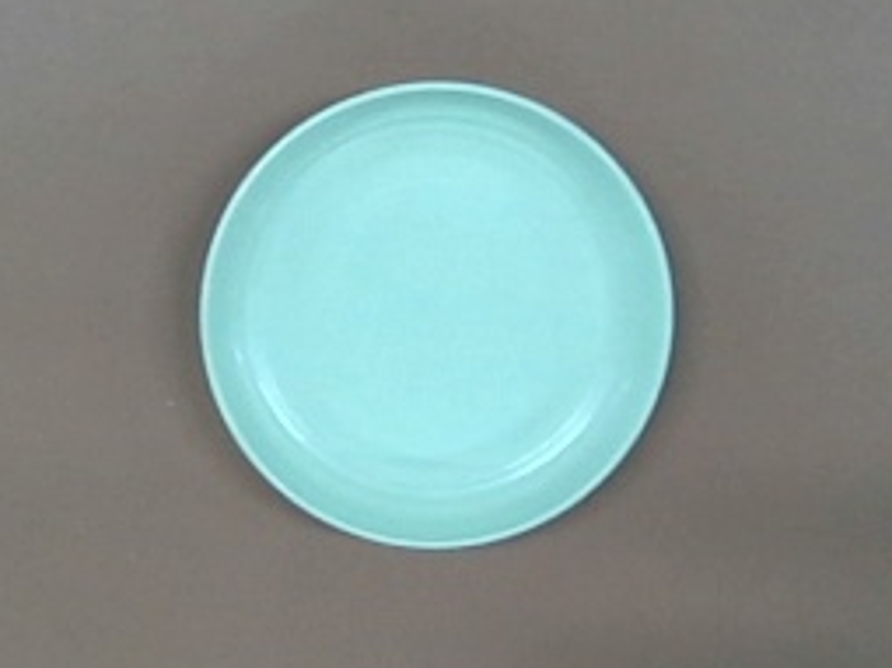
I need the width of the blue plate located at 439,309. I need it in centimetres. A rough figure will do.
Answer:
20
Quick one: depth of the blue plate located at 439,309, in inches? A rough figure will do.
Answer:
23
